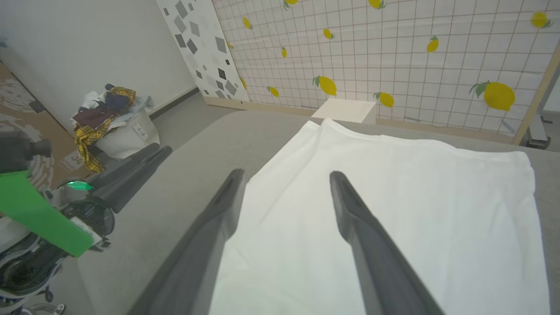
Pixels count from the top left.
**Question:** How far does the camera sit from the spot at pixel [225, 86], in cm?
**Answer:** 148.9 cm

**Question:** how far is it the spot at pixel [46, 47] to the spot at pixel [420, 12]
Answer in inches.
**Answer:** 70.9 in

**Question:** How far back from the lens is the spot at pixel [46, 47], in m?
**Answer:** 1.122 m

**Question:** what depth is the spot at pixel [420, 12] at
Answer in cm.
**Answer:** 63.5 cm

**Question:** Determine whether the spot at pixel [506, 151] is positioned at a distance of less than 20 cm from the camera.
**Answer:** No

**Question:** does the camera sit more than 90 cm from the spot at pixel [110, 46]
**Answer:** Yes

